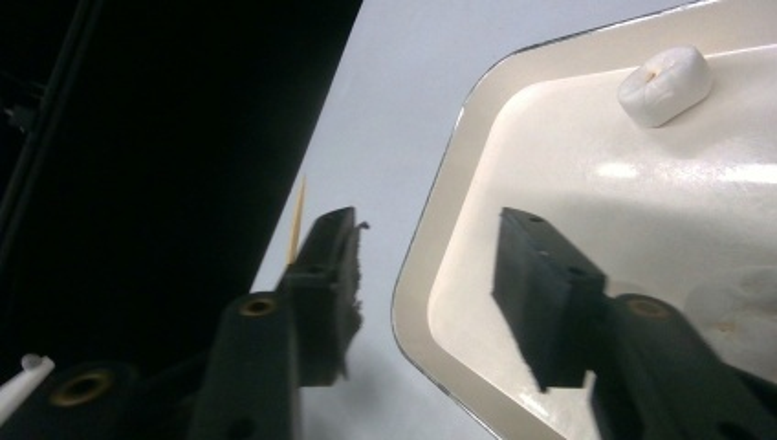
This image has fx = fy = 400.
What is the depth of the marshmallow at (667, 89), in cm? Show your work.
Real span ≈ 2.0 cm
Edge pixels: (648, 59), (681, 110)
Span in the image = √((681 − 648)² + (110 − 59)²) = 61 px
Distance from the camera = focal length × real span ÷ span in the image = 400 × 2.0 ÷ 61 = 13.1 cm
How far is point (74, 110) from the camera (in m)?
0.862
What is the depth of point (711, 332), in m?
0.107
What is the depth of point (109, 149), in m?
0.899
